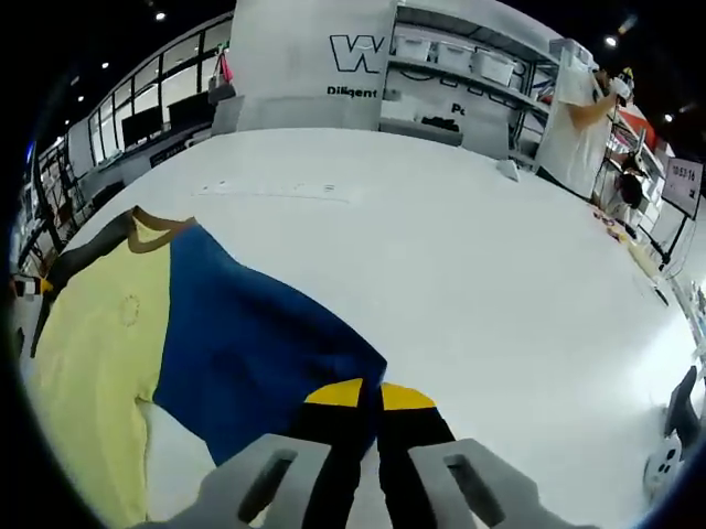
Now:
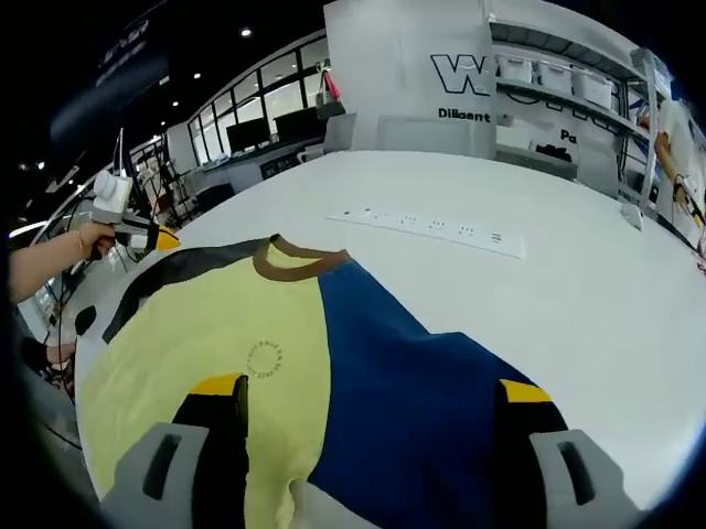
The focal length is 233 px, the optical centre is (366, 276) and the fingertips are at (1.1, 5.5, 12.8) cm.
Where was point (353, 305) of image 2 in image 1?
[191, 259]
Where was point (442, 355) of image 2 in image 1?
[249, 287]
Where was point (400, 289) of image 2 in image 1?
[235, 243]
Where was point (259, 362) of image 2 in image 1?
[126, 313]
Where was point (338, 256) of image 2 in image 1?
[186, 223]
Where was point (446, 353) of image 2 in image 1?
[252, 287]
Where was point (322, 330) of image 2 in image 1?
[167, 281]
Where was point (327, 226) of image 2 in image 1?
[188, 201]
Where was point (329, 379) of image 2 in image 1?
[167, 318]
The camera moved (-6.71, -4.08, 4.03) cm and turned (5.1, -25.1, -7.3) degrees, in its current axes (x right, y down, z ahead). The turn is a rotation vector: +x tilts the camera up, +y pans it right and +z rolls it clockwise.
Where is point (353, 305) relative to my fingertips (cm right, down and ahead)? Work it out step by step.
In image 1: (191, 259)
Lens distortion: too large to triangulate
Estimated depth ≈ 20.3 cm
Right of the camera = (x − centre x) × depth / focal length = (353 − 366) × 20.3 / 233 = -1.1 cm
Down from the camera = (y − centre y) × depth / focal length = (305 − 276) × 20.3 / 233 = 2.5 cm
From the fingertips = (right, down, depth) − fingertips = (-1.1, 2.5, 20.3) − (1.1, 5.5, 12.8) = (-2.2, -3.0, 7.5) cm
Between the fingers? no
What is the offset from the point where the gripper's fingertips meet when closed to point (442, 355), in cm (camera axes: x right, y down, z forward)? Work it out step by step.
In image 1: (249, 287)
Lens distortion: too large to triangulate
Estimated depth ≈ 14.9 cm
Right of the camera ≈ 5.3 cm
Down from the camera ≈ 5.5 cm
From the fingertips = (right, down, depth) − fingertips = (5.3, 5.5, 14.9) − (1.1, 5.5, 12.8) = (4.2, 0.0, 2.1) cm
Between the fingers? no
